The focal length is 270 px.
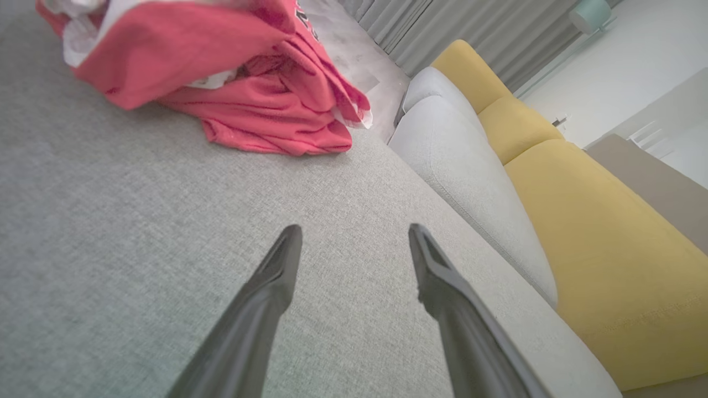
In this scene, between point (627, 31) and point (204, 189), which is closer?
point (204, 189)

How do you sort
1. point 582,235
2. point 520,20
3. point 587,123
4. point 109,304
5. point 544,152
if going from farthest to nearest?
1. point 520,20
2. point 587,123
3. point 544,152
4. point 582,235
5. point 109,304

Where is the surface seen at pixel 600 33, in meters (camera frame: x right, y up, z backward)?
(2.357, 1.717, -2.447)

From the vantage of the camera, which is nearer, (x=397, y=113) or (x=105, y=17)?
(x=105, y=17)

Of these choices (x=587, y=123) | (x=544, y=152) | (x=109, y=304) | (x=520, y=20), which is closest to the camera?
(x=109, y=304)

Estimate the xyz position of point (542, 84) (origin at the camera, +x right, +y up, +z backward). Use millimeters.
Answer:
(1924, 1315, -2714)

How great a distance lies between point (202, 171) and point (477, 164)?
32.57 inches

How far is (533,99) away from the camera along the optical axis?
8.672 ft

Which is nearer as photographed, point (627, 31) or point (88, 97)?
point (88, 97)

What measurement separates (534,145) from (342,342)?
1.78 metres

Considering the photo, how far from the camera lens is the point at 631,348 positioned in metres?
0.63

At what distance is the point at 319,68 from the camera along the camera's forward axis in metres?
0.20

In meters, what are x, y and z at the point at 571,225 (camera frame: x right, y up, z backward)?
(0.755, -0.049, -0.925)

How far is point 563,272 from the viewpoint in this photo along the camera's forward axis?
0.82m

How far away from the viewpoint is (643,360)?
0.65 metres

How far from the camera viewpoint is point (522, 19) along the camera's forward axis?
2.79 metres

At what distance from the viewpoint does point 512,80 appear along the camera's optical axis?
10.211 ft

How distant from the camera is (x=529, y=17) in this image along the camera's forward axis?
277.3 centimetres

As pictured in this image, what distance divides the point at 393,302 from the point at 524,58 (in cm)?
381.0

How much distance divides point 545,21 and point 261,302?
12.983 feet

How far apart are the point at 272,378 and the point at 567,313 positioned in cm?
90.4

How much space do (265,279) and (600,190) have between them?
126.5 centimetres

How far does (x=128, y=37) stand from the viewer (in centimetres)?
11.4
